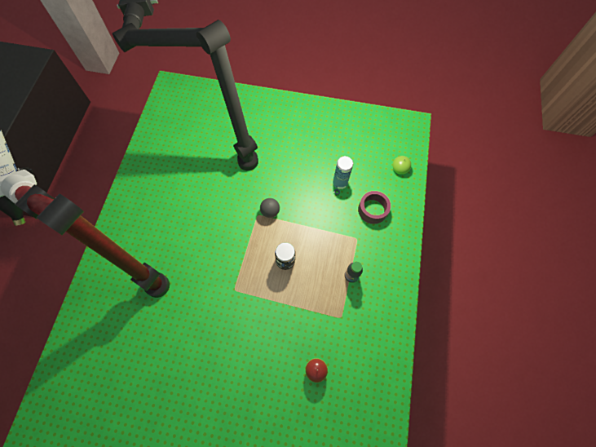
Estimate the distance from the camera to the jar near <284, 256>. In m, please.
1.16m
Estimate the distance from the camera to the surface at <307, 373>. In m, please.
1.09m
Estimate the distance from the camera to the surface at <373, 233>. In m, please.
1.30m
